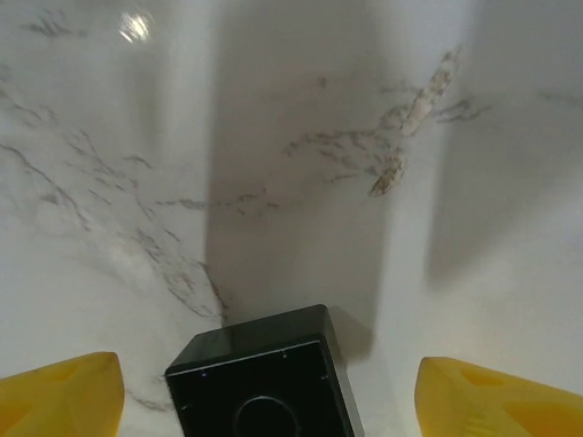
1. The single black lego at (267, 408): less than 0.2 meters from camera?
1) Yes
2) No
1) Yes
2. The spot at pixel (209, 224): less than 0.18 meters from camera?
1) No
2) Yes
2) Yes
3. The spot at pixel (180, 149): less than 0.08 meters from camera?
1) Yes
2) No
2) No
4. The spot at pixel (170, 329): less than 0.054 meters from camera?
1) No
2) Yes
1) No
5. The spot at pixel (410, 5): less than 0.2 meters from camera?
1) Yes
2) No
1) Yes
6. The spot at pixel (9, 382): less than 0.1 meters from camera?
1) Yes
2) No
1) Yes
